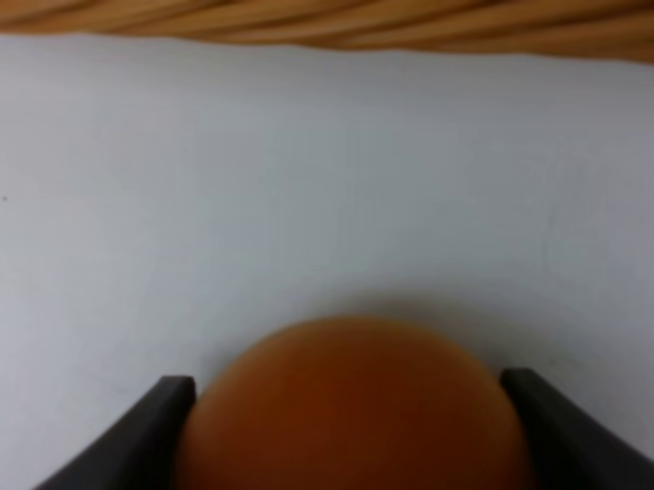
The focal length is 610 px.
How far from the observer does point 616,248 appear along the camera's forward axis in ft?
0.421

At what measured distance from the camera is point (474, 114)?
0.429 ft

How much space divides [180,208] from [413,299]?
5.4 centimetres

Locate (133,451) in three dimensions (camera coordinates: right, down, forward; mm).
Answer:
(-32, 33, 103)

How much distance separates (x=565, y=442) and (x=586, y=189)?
53 millimetres

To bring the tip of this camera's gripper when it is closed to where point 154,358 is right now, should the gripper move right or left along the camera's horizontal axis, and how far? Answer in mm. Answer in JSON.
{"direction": "left", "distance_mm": 42}

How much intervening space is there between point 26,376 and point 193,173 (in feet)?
0.192

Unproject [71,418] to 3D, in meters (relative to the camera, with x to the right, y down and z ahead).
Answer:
(-0.041, 0.027, 0.100)

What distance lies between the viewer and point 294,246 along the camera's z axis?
13.3cm

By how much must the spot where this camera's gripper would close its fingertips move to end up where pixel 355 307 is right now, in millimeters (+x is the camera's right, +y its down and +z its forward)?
(2, -18, 12)

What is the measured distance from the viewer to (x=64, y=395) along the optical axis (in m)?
0.137

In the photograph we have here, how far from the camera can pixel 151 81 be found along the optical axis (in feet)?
0.446

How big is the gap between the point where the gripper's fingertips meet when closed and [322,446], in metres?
0.029

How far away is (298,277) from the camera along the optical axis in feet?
0.437

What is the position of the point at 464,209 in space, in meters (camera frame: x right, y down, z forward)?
(0.029, -0.008, 0.131)

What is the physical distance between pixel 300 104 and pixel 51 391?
0.084 meters

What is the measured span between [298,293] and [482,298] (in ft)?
0.128

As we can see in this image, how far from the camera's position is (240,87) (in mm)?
134

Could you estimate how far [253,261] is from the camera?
0.134 metres

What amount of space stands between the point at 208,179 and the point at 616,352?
93 mm

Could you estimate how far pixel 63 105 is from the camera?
137mm
